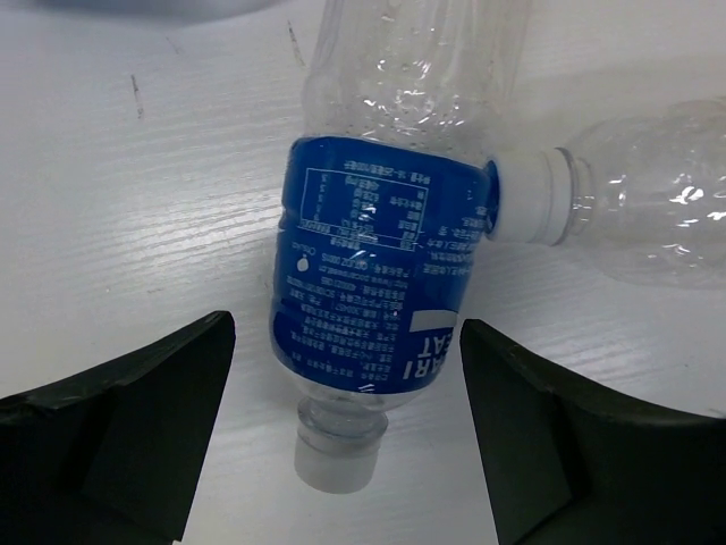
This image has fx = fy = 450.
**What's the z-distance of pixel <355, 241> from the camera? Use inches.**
4.8 inches.

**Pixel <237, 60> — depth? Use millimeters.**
170 millimeters.

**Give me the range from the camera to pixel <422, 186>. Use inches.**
4.7 inches.

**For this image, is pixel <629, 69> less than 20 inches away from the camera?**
Yes.

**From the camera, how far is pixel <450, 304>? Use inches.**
5.3 inches.

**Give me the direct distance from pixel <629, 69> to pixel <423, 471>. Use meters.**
0.186 meters.

